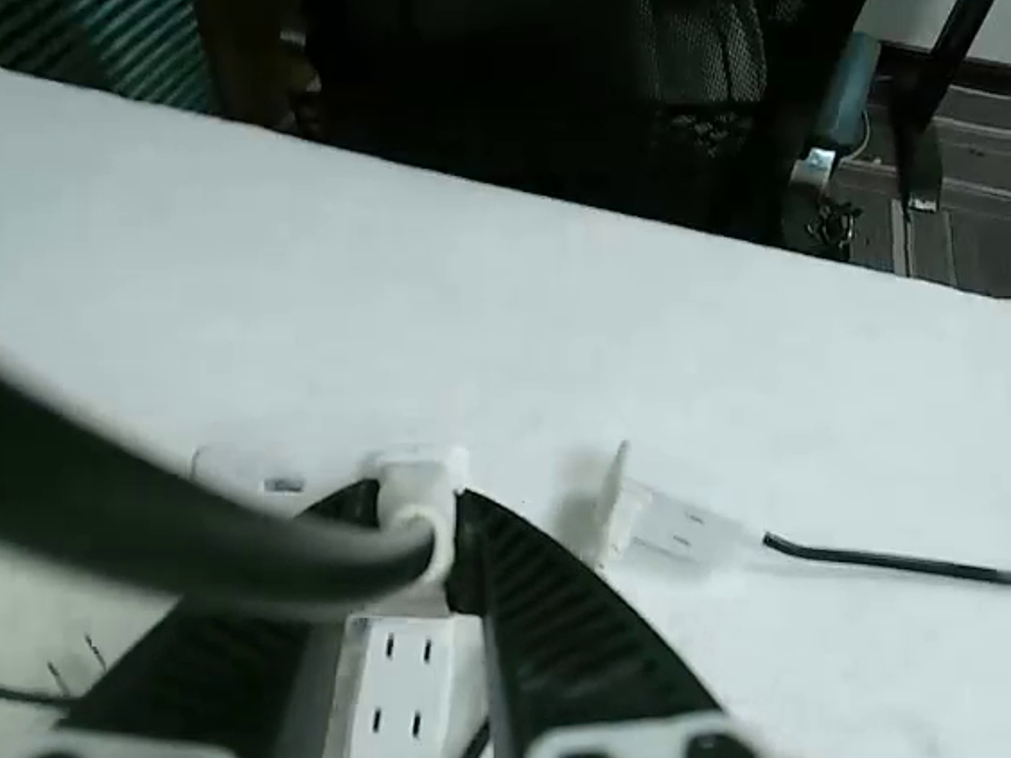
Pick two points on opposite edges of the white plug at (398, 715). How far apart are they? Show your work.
Real span ≈ 3.0 cm
Opposite edges: (354, 710), (448, 721)
Apparent span = sqrt((448 - 354)^2 + (721 - 710)^2) = 95 px
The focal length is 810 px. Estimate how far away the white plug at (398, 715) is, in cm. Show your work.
Distance = focal length * real span / apparent span = 810 * 3.0 / 95 = 25.6 cm
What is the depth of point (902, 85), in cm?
165.9
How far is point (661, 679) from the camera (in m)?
0.089
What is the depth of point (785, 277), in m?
0.385
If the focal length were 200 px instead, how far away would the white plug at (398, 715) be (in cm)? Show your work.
Distance = focal length * real span / apparent span = 200 * 3.0 / 95 = 6.3 cm
